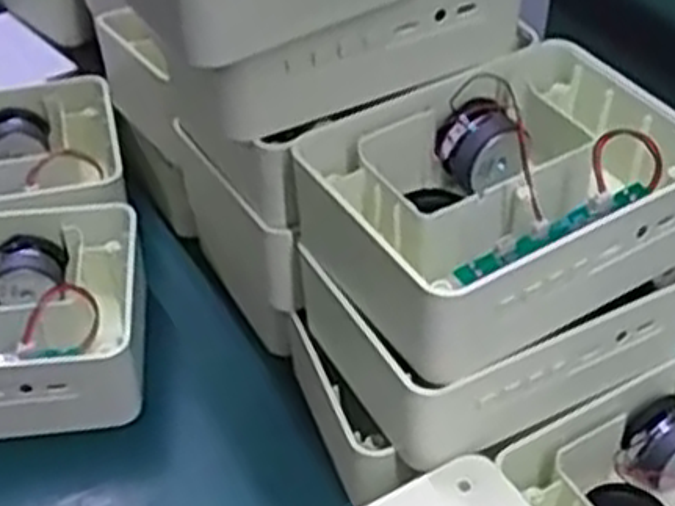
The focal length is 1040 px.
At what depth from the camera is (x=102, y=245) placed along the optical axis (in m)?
0.52

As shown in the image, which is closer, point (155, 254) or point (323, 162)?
point (323, 162)

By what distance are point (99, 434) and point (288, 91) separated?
189 millimetres

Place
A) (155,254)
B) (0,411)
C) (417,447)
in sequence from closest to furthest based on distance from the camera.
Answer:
1. (417,447)
2. (0,411)
3. (155,254)

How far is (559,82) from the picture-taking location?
44.6 cm

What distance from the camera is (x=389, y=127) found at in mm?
419

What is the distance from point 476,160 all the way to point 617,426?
0.12 m

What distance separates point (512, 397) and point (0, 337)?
0.790ft

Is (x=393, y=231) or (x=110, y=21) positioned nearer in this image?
(x=393, y=231)

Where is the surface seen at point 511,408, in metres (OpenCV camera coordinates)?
(0.067, 0.060, 0.398)

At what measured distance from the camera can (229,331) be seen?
0.54m

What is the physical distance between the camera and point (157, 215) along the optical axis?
1.848ft

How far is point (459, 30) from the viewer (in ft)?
1.39

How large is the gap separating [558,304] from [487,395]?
0.04m

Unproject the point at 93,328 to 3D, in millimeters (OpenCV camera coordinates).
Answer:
(-112, 35, 486)

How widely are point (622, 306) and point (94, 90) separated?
33.6cm

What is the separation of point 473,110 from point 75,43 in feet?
1.28

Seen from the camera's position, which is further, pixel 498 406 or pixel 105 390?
pixel 105 390

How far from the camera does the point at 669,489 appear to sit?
17.42 inches

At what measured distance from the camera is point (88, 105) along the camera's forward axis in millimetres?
602

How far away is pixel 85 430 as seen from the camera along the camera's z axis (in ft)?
1.57

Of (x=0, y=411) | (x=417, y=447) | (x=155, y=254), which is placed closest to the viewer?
(x=417, y=447)

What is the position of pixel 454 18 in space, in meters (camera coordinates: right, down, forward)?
(0.047, -0.094, 0.418)
